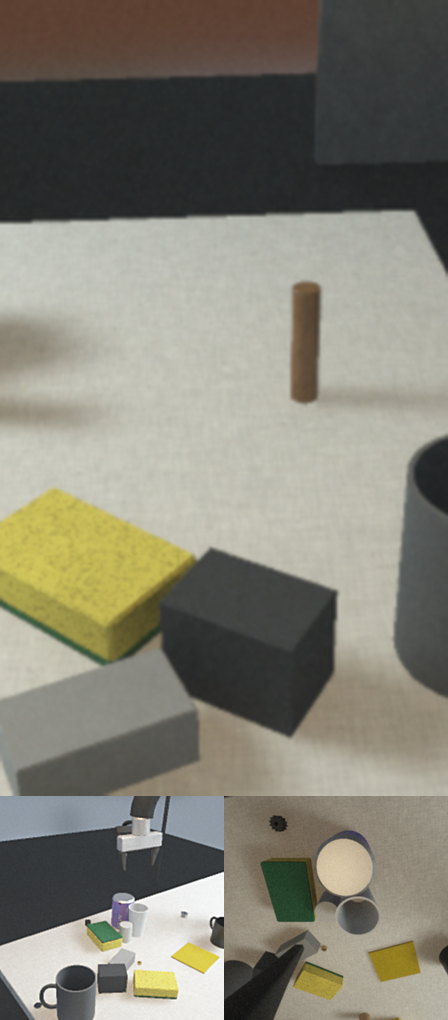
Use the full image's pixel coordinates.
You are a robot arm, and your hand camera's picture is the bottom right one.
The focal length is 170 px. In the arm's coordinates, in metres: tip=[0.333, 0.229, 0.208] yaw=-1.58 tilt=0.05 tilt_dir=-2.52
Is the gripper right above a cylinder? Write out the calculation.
Cylinder: at (327, 907)
Spot straight below the gripper: (365, 868)
Offset right in the picture ≈ -0.068 m
Offset up in the picture ≈ -0.049 m
Picture right, in the arm's axes = (cos(yaw), sin(yaw)) = (cos(-1.58), sin(-1.58)) = (-0.009, -1.000)
Picture up, in the arm's axes = (-sin(yaw), cos(yaw)) = (1.000, -0.009)
Move = offset right × picture right + offset up × picture up = -0.068 × (-0.009, -1.000) + (-0.049) × (1.000, -0.009) = (-0.048, 0.068) m
New position = tip + move = (0.333, 0.229) + (-0.048, 0.068) = (0.285, 0.297) m
Length of the move = √((-0.048)² + 0.068²) = 0.083 m
Lined up (within 0.02 m)? 0.083 ≥ 0.02, so no
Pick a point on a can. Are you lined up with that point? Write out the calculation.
Can: at (345, 864)
Spot straight below the gripper: (365, 868)
Offset right in the picture ≈ -0.028 m
Offset up in the picture ≈ 0.033 m
Picture right, in the arm's axes = (cos(yaw), sin(yaw)) = (cos(-1.58), sin(-1.58)) = (-0.009, -1.000)
Picture up, in the arm's axes = (-sin(yaw), cos(yaw)) = (1.000, -0.009)
Move = offset right × picture right + offset up × picture up = -0.028 × (-0.009, -1.000) + 0.033 × (1.000, -0.009) = (0.033, 0.028) m
New position = tip + move = (0.333, 0.229) + (0.033, 0.028) = (0.366, 0.257) m
Length of the move = √(0.033² + 0.028²) = 0.043 m
Lined up (within 0.02 m)? 0.043 ≥ 0.02, so no
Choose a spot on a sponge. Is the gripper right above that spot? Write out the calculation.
Sponge: at (291, 888)
Spot straight below the gripper: (365, 868)
Offset right in the picture ≈ -0.129 m
Offset up in the picture ≈ -0.021 m
Picture right, in the arm's axes = (cos(yaw), sin(yaw)) = (cos(-1.58), sin(-1.58)) = (-0.009, -1.000)
Picture up, in the arm's axes = (-sin(yaw), cos(yaw)) = (1.000, -0.009)
Move = offset right × picture right + offset up × picture up = -0.129 × (-0.009, -1.000) + (-0.021) × (1.000, -0.009) = (-0.020, 0.129) m
New position = tip + move = (0.333, 0.229) + (-0.020, 0.129) = (0.313, 0.358) m
Length of the move = √((-0.020)² + 0.129²) = 0.131 m
Lined up (within 0.02 m)? 0.131 ≥ 0.02, so no
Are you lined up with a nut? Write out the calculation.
Nut: at (324, 947)
Spot straight below the gripper: (365, 868)
Offset right in the picture ≈ -0.097 m
Offset up in the picture ≈ -0.177 m
Picture right, in the arm's axes = (cos(yaw), sin(yaw)) = (cos(-1.58), sin(-1.58)) = (-0.009, -1.000)
Picture up, in the arm's axes = (-sin(yaw), cos(yaw)) = (1.000, -0.009)
Move = offset right × picture right + offset up × picture up = -0.097 × (-0.009, -1.000) + (-0.177) × (1.000, -0.009) = (-0.176, 0.099) m
New position = tip + move = (0.333, 0.229) + (-0.176, 0.099) = (0.157, 0.328) m
Length of the move = √((-0.176)² + 0.099²) = 0.202 m
Lined up (within 0.02 m)? 0.202 ≥ 0.02, so no
